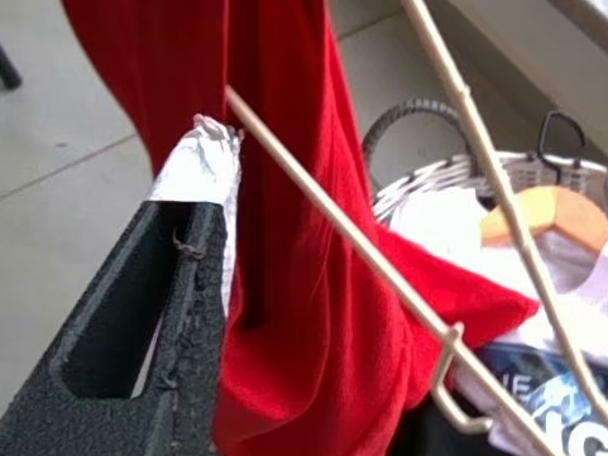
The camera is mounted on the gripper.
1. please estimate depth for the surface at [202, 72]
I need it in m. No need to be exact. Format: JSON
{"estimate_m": 0.26}
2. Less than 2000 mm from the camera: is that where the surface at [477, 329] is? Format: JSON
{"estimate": true}
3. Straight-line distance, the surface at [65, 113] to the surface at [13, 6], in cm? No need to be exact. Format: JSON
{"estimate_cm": 29}
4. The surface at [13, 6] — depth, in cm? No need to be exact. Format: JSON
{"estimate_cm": 145}
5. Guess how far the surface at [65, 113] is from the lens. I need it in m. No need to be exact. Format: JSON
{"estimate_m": 1.30}
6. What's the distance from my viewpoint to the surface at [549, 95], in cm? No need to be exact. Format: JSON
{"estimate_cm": 110}
